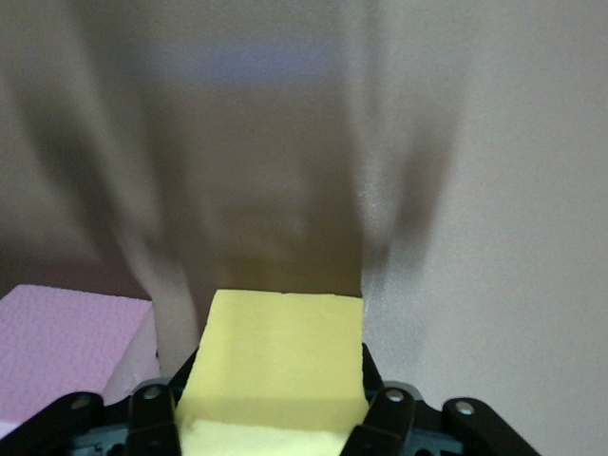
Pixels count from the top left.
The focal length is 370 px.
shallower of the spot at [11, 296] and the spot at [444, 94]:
spot at [444, 94]
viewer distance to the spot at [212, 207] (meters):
0.137
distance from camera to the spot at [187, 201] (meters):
0.136
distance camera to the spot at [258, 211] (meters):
0.137
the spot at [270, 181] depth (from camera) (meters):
0.130
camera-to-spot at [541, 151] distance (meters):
0.121
